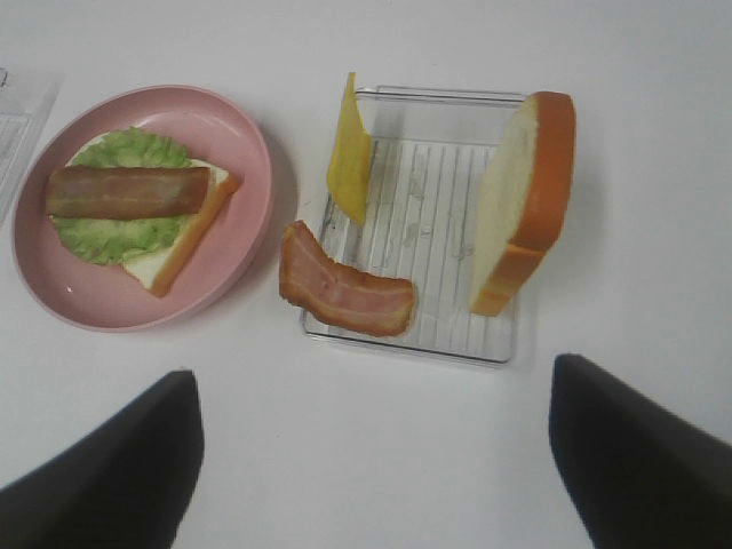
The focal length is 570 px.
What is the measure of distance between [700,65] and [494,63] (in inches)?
6.17

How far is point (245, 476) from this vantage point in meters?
0.376

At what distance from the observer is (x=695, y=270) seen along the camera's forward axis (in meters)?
0.388

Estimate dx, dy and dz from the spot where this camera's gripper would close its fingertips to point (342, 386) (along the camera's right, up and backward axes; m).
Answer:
(-0.016, -0.059, -0.270)

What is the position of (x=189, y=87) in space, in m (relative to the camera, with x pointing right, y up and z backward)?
(-0.144, 0.136, -0.470)

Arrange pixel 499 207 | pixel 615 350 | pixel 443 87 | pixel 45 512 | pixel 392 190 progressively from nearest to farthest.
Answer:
pixel 45 512, pixel 499 207, pixel 615 350, pixel 392 190, pixel 443 87

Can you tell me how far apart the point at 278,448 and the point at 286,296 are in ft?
0.372

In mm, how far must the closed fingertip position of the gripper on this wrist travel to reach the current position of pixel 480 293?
245

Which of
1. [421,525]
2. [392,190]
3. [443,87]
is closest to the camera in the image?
[421,525]

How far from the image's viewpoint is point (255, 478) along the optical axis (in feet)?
1.230

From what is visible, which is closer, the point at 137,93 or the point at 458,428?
the point at 458,428

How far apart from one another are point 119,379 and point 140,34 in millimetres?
324

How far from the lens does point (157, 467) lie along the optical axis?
9.7 cm

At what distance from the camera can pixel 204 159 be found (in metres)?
0.469

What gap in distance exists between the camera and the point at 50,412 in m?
0.412

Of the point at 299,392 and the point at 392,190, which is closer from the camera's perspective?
the point at 299,392

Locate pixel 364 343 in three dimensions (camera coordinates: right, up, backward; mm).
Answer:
(-1, -62, -397)

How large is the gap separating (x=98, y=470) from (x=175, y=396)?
2.6 centimetres

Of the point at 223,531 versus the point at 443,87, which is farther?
the point at 443,87

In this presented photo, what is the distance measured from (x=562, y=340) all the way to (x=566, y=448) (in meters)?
0.288

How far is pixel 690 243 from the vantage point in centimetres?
39.6

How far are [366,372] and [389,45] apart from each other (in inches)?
11.19

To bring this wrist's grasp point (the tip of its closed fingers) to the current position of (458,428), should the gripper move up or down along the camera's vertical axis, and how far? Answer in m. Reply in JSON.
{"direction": "down", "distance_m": 0.081}

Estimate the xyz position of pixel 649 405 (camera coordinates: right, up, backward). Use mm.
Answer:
(45, -24, -93)

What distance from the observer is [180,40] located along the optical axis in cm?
53.2

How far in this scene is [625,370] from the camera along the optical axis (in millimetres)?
370

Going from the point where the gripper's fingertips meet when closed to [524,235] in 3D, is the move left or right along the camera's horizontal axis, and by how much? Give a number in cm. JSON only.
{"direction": "right", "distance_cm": 8.0}
